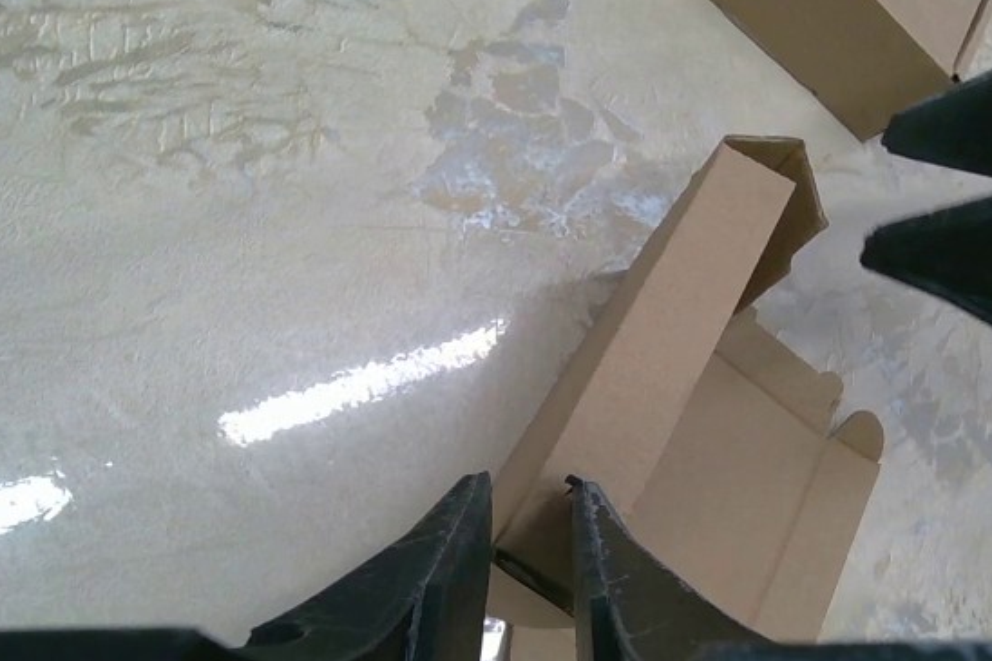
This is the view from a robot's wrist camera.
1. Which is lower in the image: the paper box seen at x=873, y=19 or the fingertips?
the fingertips
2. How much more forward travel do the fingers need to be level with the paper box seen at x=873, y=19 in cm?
22.6 centimetres
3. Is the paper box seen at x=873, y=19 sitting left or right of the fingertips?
right
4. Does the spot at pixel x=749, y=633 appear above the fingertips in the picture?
no
